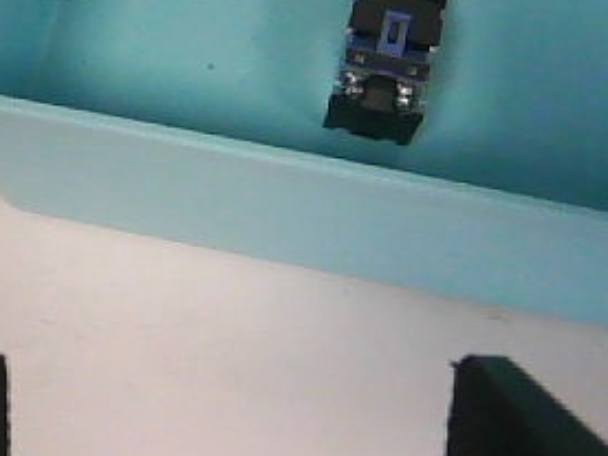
depth from camera for the spot at [527, 31]
[millimeters] Roughly is fine. Reply in plain English.
Maybe 398 millimeters.
depth from camera for the spot at [203, 210]
[millimeters] Roughly is fine. Reply in plain English.
Maybe 320 millimeters.
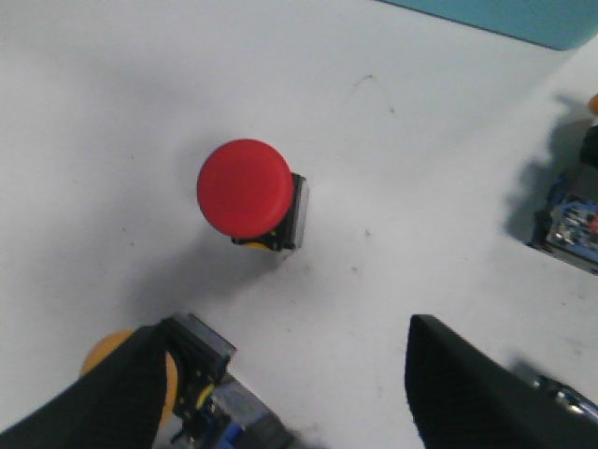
depth from camera for the spot at [427, 274]
[millimeters] Roughly is fine. Reply in plain English.
Maybe 240 millimeters.
depth from camera for the spot at [558, 191]
[millimeters] Roughly is fine. Reply in plain English.
Maybe 215 millimeters.
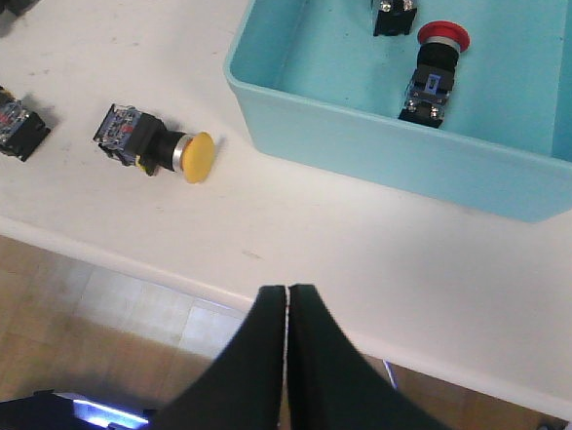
depth from camera for the spot at [327, 152]
[millimeters] Roughly is fine. Reply in plain English.
Maybe 342 millimeters.
depth from camera for the spot at [346, 148]
[millimeters] Roughly is fine. Reply in plain English.
Maybe 325 millimeters.
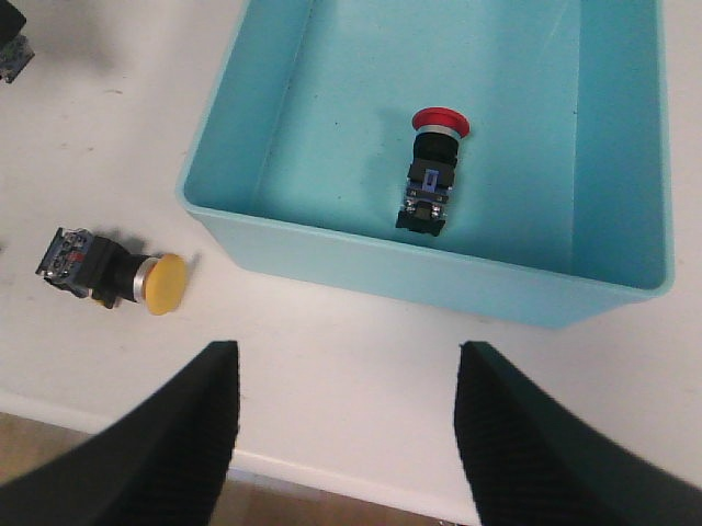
depth from camera for the spot at [415, 182]
[millimeters] Roughly is fine. Reply in plain English.
Maybe 364 millimeters.
depth from camera for the spot at [114, 398]
[millimeters] Roughly is fine. Reply in plain English.
Maybe 336 millimeters.
